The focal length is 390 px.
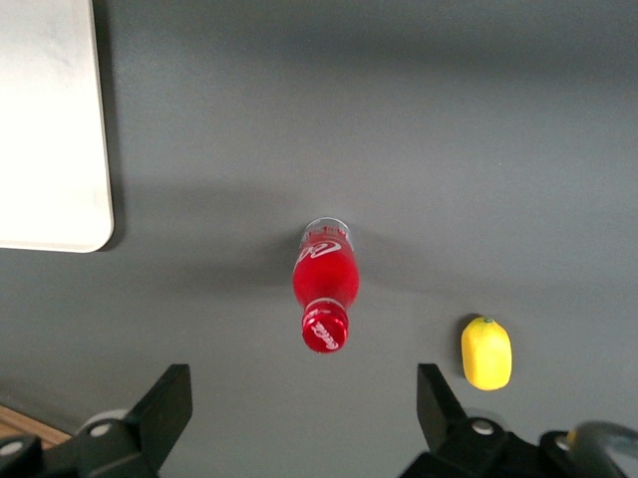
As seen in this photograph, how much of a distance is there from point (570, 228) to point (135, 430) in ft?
1.395

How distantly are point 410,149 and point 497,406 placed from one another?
0.324 m

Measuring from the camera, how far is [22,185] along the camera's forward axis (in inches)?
15.08

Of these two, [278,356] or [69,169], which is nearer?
[69,169]

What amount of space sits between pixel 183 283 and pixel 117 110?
0.605ft

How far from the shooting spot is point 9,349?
44.0cm

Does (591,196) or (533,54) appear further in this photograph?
(591,196)

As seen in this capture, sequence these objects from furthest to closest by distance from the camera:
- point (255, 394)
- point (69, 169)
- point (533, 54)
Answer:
point (255, 394)
point (69, 169)
point (533, 54)

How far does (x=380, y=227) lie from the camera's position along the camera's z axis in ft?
1.292

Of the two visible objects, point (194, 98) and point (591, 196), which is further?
point (591, 196)

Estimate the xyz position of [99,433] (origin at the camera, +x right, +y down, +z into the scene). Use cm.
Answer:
(-5.6, 4.8, 9.4)

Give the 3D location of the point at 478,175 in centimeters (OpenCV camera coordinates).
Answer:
(15.3, -6.3, 37.8)

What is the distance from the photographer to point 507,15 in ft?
1.109

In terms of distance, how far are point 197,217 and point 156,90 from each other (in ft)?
0.415

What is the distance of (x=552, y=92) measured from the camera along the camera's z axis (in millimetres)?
355

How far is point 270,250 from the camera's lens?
402mm

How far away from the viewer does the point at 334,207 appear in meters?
0.388

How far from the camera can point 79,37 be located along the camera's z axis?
0.343 metres

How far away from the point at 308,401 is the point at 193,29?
412 millimetres

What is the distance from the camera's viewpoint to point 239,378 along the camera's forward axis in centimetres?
44.8

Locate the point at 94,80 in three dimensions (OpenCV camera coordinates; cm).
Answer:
(-21.1, -14.7, 35.0)

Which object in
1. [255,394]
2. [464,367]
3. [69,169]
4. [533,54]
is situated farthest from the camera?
[255,394]

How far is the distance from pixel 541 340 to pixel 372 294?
20.1 centimetres
